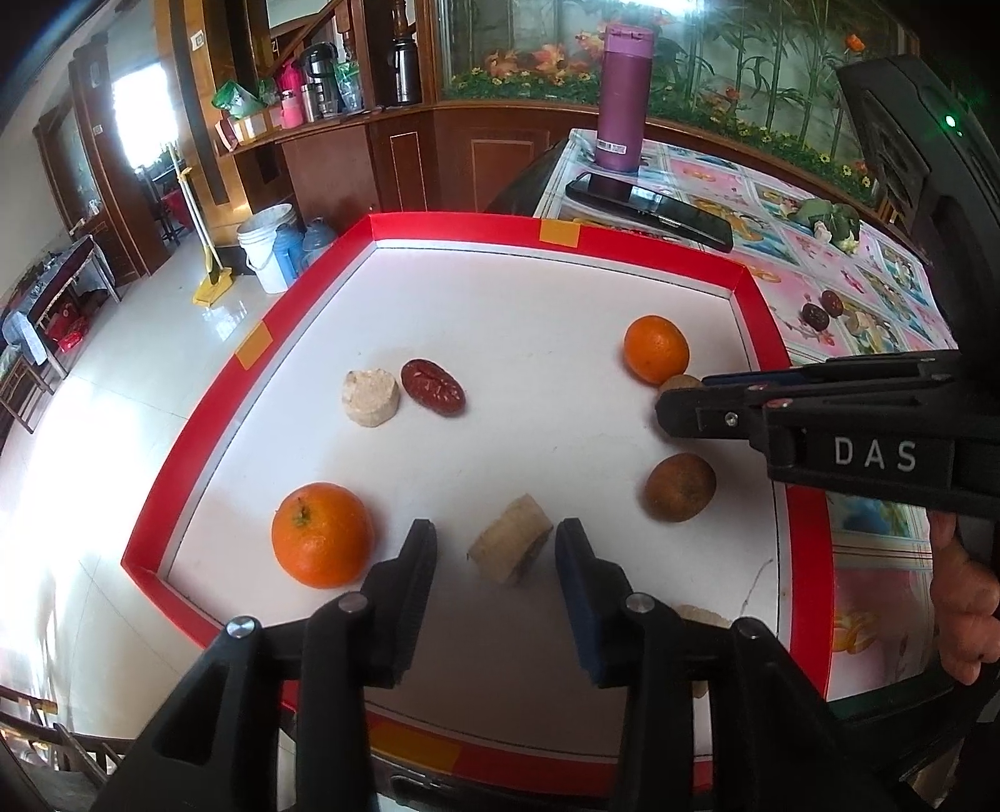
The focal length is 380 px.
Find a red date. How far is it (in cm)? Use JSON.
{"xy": [433, 395], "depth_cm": 15.0}
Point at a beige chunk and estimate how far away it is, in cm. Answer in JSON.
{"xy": [510, 547], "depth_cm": 10.8}
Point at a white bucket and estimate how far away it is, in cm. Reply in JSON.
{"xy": [266, 241], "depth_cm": 128.4}
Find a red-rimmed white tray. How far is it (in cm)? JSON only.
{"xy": [188, 481], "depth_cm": 13.2}
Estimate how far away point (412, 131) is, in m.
1.039
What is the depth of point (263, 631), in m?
0.066
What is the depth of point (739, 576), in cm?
11.6
